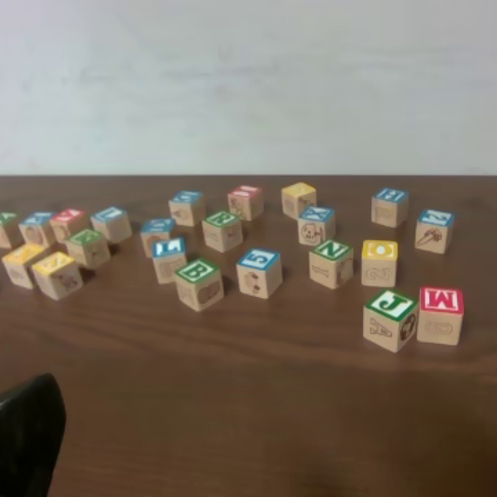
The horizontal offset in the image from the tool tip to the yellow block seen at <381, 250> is 8.7 cm right.
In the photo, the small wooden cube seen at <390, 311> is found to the right of the gripper.
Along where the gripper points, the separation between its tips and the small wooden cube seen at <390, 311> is 20.4 cm.
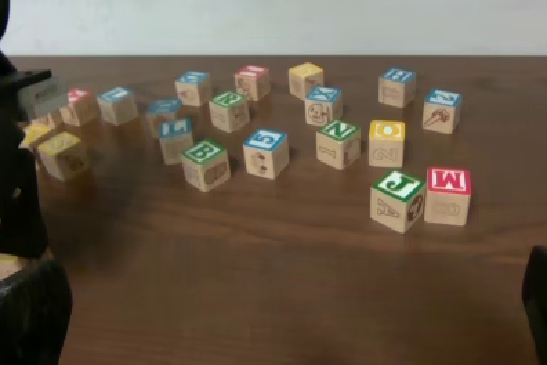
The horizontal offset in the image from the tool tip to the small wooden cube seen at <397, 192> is 7.8 cm right.
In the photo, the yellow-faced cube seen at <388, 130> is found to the right of the gripper.
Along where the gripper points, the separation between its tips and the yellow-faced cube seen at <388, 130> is 28.5 cm.
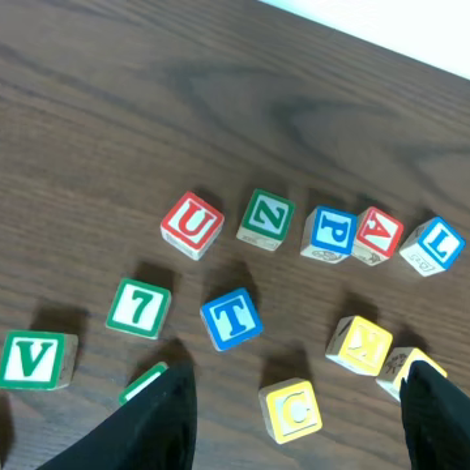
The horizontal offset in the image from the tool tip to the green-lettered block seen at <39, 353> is 14.1 cm left.
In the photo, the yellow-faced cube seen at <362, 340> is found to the right of the gripper.
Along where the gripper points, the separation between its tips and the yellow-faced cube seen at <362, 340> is 14.9 cm.
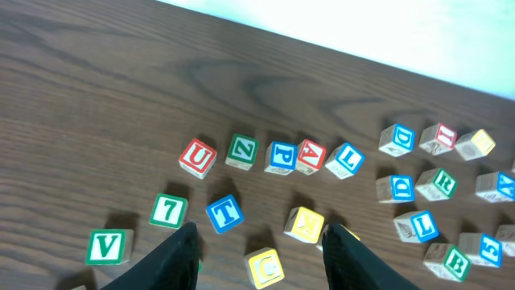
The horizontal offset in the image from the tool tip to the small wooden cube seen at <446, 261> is 21.7 cm right.
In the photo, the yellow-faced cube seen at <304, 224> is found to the right of the gripper.
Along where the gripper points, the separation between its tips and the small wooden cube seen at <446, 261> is 14.0 cm.
